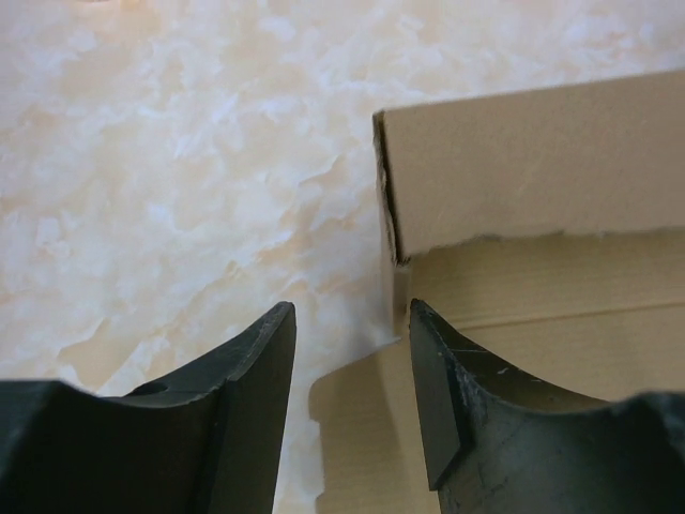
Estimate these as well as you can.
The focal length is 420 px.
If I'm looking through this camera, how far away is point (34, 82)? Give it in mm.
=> approx. 263 millimeters
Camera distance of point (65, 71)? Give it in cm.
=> approx. 26.3 centimeters
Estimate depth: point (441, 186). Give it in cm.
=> approx. 11.2 centimeters
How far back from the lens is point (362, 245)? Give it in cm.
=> approx. 20.9 centimeters
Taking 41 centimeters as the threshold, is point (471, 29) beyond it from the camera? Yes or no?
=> no
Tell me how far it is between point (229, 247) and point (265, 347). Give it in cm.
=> approx. 12.6 centimeters
